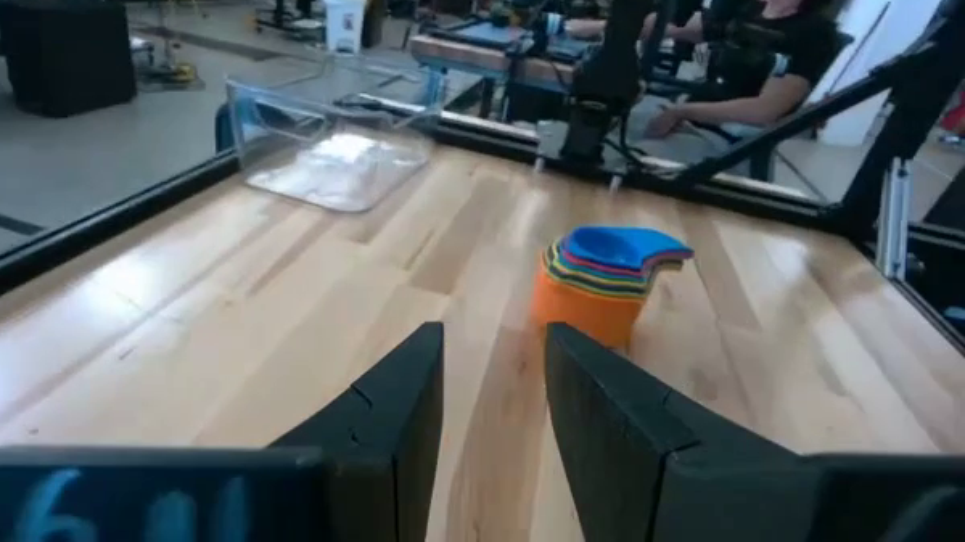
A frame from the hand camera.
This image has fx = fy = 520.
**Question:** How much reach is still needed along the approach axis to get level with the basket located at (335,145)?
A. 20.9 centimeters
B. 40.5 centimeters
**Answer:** B

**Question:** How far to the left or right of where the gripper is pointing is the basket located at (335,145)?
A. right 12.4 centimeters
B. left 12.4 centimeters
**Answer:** B

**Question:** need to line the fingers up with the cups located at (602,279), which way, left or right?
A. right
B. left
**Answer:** A

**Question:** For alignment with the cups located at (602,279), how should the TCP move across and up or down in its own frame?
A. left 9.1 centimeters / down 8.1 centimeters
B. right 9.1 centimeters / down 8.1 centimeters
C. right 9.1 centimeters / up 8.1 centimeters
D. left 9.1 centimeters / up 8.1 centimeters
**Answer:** B

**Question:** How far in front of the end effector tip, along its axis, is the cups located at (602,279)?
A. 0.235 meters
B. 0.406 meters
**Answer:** A

